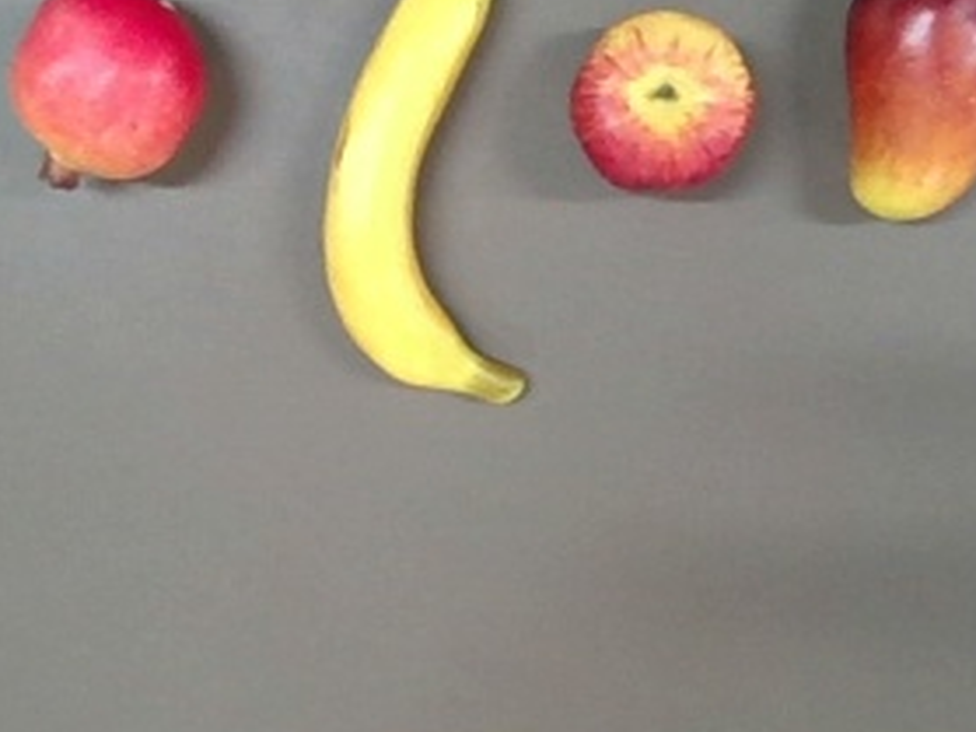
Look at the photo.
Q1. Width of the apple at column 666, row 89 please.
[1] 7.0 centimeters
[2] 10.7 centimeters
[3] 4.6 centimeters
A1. [1] 7.0 centimeters

